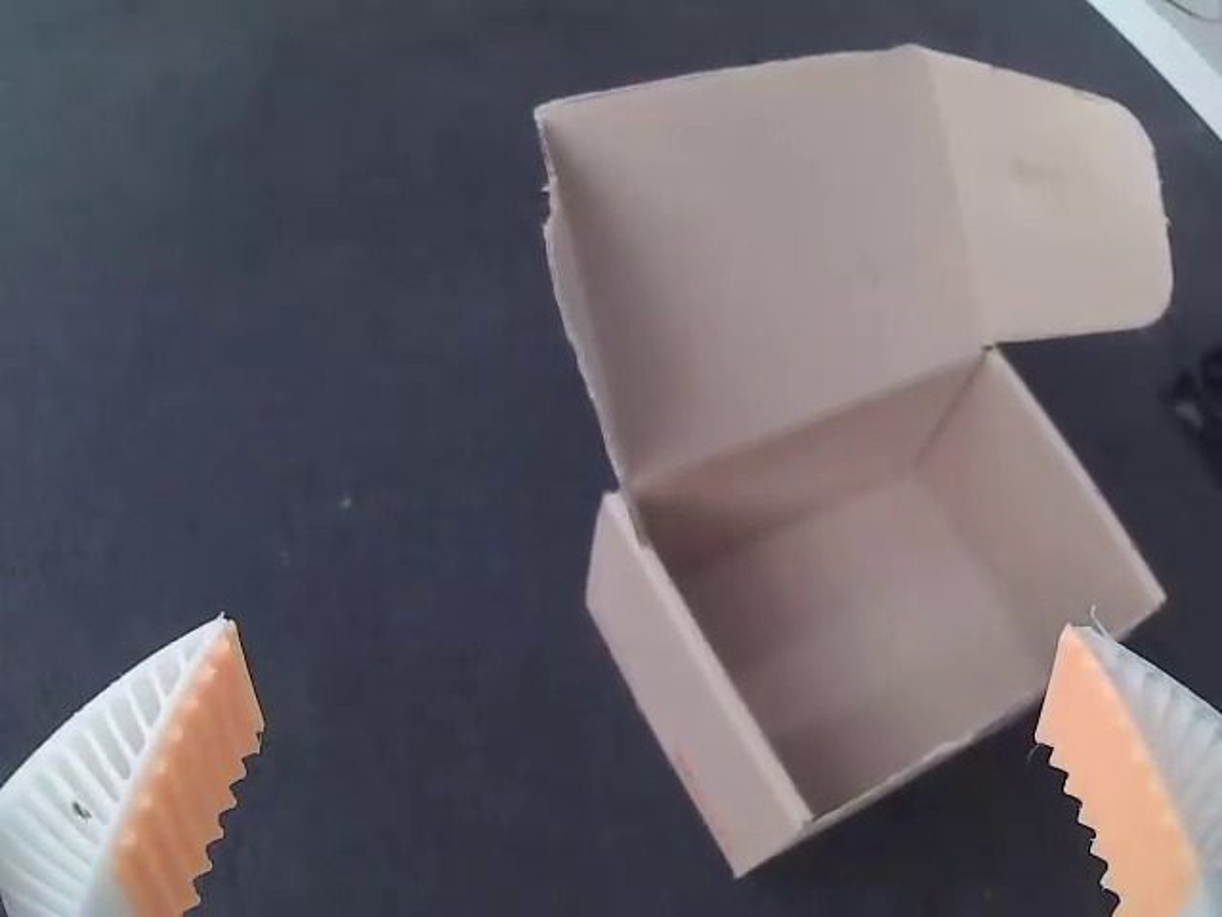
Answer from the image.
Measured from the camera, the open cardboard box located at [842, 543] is 45.1 centimeters away.
